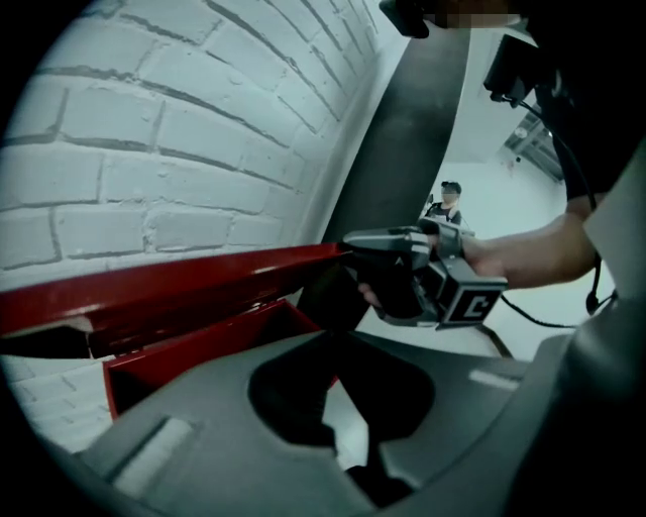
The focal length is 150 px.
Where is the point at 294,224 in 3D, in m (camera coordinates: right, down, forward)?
(-0.073, -0.077, 0.347)

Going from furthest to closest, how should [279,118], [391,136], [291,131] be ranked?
[391,136]
[291,131]
[279,118]

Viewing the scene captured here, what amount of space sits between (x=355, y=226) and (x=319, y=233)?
4.17 inches

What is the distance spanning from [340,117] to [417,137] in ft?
0.587

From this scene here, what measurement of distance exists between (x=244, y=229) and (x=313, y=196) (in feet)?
0.592

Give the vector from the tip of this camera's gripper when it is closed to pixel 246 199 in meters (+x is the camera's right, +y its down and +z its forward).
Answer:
(-0.135, -0.148, 0.112)

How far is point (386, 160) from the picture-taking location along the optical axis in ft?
1.002

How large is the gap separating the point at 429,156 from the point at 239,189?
1.248ft

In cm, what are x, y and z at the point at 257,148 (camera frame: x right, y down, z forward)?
(-10.2, -16.5, 19.1)

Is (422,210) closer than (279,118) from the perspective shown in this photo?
No

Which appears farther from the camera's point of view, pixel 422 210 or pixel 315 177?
pixel 315 177

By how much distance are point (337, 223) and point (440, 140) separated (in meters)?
0.316

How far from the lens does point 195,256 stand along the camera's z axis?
0.191 metres

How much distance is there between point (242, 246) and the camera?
260mm

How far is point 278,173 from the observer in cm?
24.4

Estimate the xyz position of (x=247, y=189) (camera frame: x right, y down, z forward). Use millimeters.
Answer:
(-123, -109, 215)

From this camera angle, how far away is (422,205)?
0.937ft

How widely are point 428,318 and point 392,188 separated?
0.285 m

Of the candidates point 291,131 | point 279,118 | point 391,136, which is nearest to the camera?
point 279,118

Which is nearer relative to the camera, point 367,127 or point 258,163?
point 258,163

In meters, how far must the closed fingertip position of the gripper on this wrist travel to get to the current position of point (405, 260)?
0.115

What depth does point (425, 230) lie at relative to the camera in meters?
0.183

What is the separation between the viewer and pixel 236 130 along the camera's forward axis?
0.497 ft

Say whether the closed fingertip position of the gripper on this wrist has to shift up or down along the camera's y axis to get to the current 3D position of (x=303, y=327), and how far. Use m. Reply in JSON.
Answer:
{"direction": "down", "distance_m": 0.096}

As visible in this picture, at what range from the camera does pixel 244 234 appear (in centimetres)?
25.2

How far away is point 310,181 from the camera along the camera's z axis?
12.44 inches

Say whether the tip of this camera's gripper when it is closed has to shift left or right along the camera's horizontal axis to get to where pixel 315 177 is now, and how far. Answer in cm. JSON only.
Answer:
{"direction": "left", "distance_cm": 3.1}
